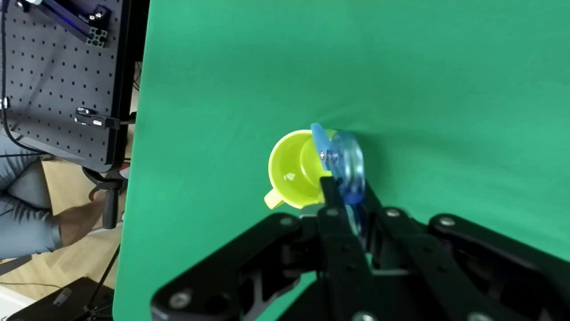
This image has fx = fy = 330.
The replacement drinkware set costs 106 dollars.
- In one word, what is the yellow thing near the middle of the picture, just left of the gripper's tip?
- Cup
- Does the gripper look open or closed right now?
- The gripper looks closed.
- The table at pixel (445, 98) to the black perforated board at pixel (63, 84), how far? Reply in plain English.
- Roughly 25.4 in in a straight line.
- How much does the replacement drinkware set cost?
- The replacement drinkware set costs 106 dollars.
- Who is nearer to the camera, pixel (220, 262) or the table at pixel (445, 98)? Reply in plain English.
- The nearer one is pixel (220, 262).
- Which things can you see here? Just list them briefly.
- Yellow cup, clear blue object, black gripper, green surface, black perforated board, person's leg
